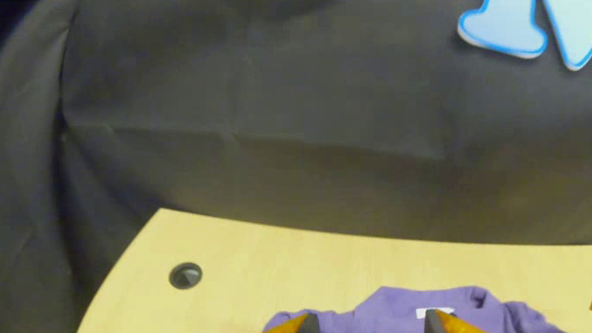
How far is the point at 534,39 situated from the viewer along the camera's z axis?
0.783ft

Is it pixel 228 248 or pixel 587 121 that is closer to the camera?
pixel 587 121

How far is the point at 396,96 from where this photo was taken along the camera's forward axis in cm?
35.8

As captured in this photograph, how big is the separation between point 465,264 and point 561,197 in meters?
0.236

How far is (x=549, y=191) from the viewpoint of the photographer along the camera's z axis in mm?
331

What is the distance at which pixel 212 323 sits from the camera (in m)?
0.334

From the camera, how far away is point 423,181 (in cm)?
40.2

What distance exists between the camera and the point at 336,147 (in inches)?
16.49

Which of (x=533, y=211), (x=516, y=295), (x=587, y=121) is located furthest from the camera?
(x=533, y=211)

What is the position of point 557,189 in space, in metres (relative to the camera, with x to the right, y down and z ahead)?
(0.444, 0.031, 0.323)

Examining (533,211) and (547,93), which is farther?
(533,211)

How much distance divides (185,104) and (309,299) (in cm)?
41.9

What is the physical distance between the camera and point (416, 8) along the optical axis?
0.296 m

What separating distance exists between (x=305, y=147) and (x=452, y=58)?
10.38 inches

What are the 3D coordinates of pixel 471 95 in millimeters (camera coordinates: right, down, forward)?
(231, -119, 317)

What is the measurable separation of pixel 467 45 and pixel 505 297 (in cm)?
45.3

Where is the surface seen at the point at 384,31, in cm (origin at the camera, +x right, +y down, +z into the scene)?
(10.4, -21.3, 32.6)

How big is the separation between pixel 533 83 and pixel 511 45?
0.071 m

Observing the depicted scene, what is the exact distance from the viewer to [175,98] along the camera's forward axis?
466 millimetres

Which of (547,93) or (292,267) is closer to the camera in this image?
(547,93)

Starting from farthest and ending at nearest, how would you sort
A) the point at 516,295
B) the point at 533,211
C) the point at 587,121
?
the point at 533,211, the point at 516,295, the point at 587,121

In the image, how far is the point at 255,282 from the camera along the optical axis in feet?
1.332

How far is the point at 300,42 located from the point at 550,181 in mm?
478
